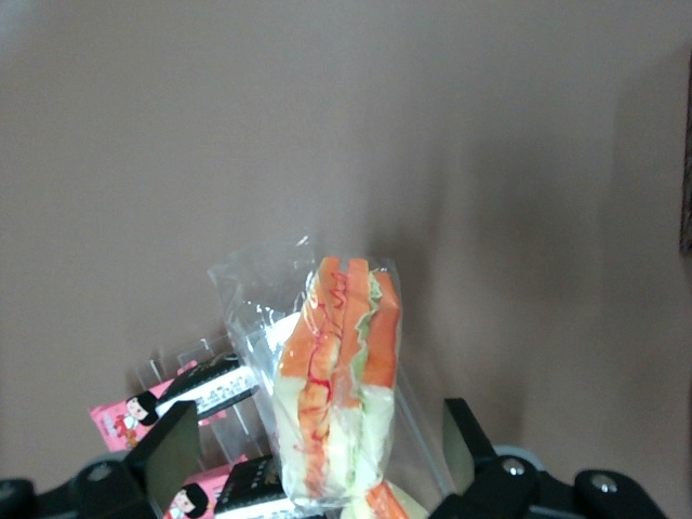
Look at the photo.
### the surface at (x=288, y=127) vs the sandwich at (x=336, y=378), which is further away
The surface at (x=288, y=127).

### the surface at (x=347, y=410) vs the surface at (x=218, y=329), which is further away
The surface at (x=218, y=329).

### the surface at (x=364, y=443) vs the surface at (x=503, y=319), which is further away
The surface at (x=503, y=319).

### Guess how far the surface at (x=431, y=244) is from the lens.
15.8 inches.

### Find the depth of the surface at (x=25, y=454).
17.8 inches.

